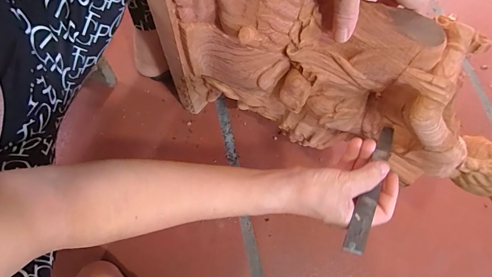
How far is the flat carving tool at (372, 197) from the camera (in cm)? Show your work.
Opposite edges: (388, 126), (351, 253)
Real span across the line of sight ≈ 13.6 cm
Span in the image = √((388 - 351)² + (253 - 126)²) = 132 px
Focal length ≈ 320 px
Distance = focal length · real span / span in the image = 320 · 13.6 / 132 = 33.0 cm
